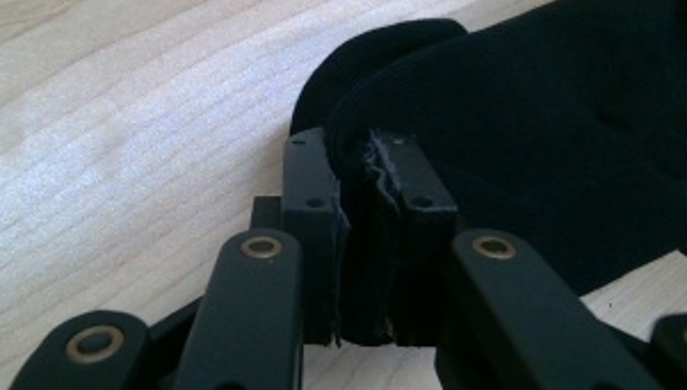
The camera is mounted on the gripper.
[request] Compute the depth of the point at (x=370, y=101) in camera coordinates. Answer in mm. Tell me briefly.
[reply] 108 mm from the camera.
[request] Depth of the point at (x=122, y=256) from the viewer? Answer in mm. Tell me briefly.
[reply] 117 mm or so.
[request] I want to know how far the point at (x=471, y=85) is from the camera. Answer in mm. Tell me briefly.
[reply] I'd estimate 122 mm.
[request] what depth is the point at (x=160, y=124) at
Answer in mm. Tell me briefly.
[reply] About 125 mm.
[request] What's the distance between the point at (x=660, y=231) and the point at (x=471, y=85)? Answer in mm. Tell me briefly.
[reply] Approximately 64 mm.
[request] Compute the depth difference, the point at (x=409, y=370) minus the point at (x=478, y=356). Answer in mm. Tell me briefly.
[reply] It's 69 mm farther away.
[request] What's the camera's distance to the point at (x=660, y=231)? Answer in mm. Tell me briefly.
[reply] Somewhere near 136 mm.
